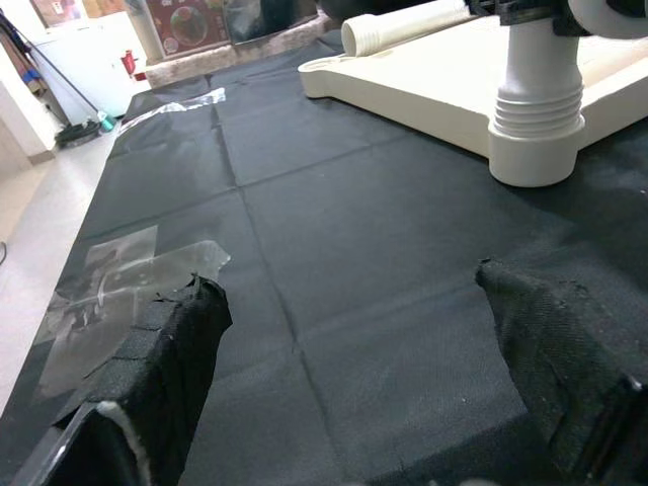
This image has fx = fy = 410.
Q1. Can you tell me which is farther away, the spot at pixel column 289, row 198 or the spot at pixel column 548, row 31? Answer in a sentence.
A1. Of the spot at pixel column 289, row 198 and the spot at pixel column 548, row 31, the camera is farther from the spot at pixel column 289, row 198.

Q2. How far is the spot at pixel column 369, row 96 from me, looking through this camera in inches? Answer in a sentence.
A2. The estimated depth of the spot at pixel column 369, row 96 from the camera is 16.5 in.

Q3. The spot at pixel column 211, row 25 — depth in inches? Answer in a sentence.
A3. The z-distance from the camera to the spot at pixel column 211, row 25 is 41.1 in.

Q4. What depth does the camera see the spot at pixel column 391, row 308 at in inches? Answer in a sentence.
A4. The camera's distance to the spot at pixel column 391, row 308 comes out to 8.0 in.

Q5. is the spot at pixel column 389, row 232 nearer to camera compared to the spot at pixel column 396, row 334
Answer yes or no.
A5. No

